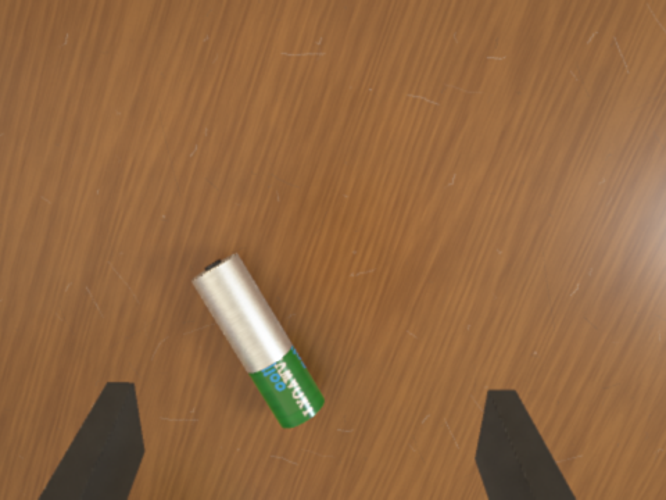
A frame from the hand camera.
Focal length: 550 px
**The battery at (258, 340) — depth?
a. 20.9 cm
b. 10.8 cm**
a

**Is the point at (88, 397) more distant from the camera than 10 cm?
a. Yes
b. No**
a

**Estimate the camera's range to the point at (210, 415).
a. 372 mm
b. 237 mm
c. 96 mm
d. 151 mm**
b

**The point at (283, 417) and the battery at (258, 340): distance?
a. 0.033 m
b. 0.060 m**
a

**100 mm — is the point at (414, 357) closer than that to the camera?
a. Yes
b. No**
b

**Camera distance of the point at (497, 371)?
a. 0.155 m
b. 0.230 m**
b

